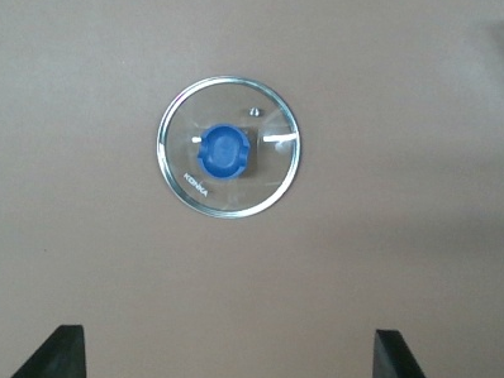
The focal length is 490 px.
**Question:** Using a camera-centered coordinate system with x right, y down, z forward, where is the blue knob, in millimeters?
**Answer:** (-40, -30, 541)

